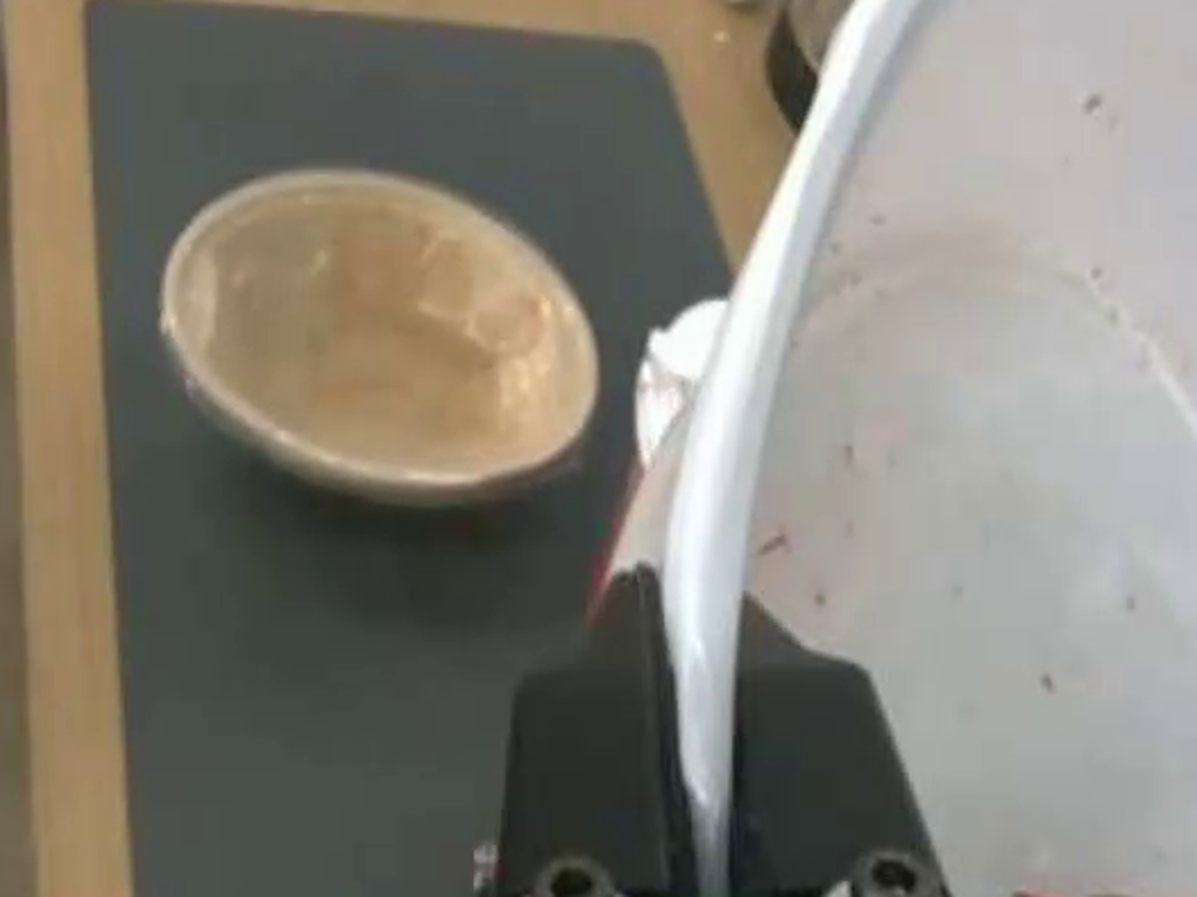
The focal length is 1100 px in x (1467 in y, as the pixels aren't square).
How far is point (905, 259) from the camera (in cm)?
18.7
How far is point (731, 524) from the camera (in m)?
0.114
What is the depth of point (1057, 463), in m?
0.202
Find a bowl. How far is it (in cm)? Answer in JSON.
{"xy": [368, 325], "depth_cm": 60.7}
